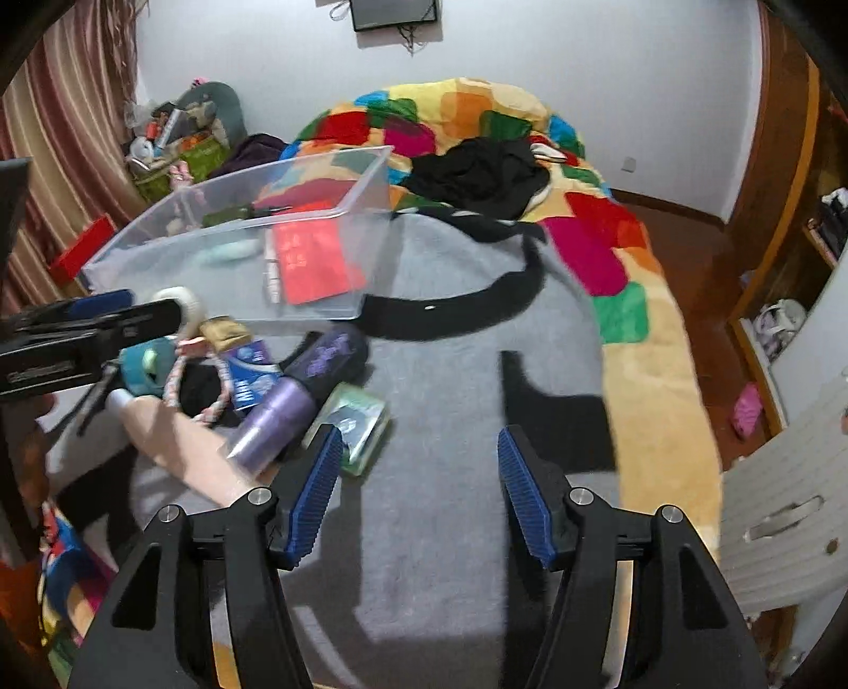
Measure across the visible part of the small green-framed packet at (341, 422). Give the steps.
Real size ≈ 3.0 cm
Endpoints: (321, 410), (379, 446)
Apparent size = sqrt((379 - 321)^2 + (446 - 410)^2) = 68 px
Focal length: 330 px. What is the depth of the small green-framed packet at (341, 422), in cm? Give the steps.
Depth = focal length * real size / apparent size = 330 * 3.0 / 68 = 14.6 cm
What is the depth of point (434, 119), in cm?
69.9
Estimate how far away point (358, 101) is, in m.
0.710
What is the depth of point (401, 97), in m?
0.694
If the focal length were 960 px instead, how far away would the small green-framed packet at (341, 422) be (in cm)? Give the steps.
Depth = focal length * real size / apparent size = 960 * 3.0 / 68 = 42.4 cm
